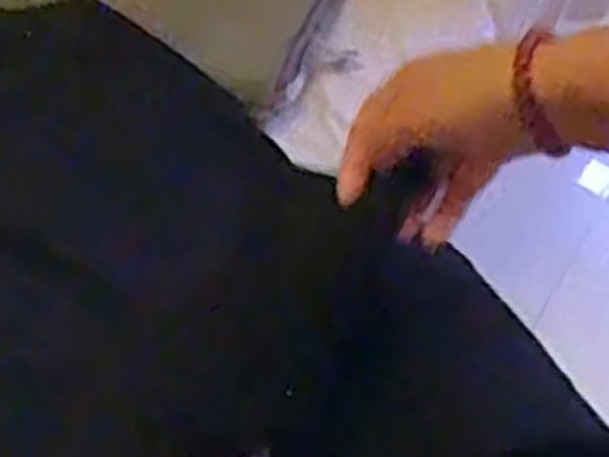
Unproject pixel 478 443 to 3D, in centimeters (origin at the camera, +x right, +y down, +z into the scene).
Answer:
(8.8, 10.9, 52.8)

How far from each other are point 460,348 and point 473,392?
0.036 m

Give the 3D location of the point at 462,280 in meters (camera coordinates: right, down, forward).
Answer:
(0.096, 0.032, 0.637)

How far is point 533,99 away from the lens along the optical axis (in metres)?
0.452

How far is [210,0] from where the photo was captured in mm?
674

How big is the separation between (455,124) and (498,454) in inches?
6.70

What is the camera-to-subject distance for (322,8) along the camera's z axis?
69.4cm

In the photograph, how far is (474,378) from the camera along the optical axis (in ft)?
1.852

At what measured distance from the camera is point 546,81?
44.8cm

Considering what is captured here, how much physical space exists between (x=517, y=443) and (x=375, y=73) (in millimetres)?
280

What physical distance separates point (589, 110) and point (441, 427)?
0.615ft

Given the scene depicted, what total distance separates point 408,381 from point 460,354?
41 millimetres

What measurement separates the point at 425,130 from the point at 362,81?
0.714ft

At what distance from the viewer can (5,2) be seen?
668 mm

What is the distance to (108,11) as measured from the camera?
0.654 m

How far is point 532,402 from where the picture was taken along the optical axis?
1.828ft

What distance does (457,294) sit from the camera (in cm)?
62.3

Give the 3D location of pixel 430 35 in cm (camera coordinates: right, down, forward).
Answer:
(8.6, -13.2, 72.1)
